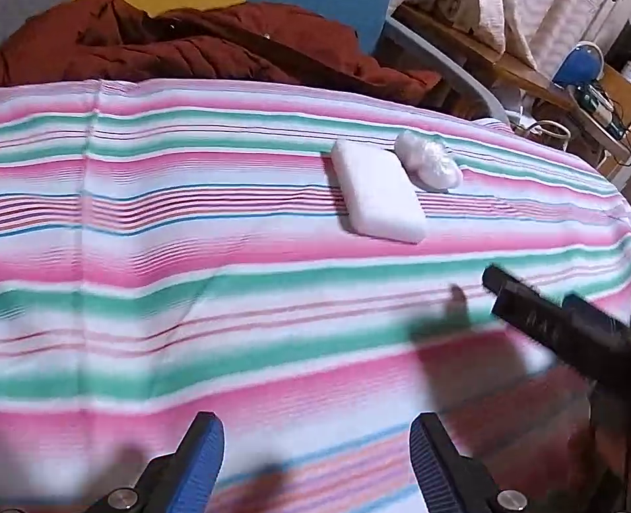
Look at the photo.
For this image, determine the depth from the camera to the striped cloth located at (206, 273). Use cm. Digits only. 20.6
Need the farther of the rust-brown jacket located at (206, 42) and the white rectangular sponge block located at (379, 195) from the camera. rust-brown jacket
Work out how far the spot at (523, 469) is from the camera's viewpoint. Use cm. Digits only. 18.0
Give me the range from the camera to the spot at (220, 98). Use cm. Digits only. 34.2
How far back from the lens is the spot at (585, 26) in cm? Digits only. 127.3
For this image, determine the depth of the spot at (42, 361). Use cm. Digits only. 14.5
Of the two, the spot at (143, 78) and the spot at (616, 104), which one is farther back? spot at (616, 104)
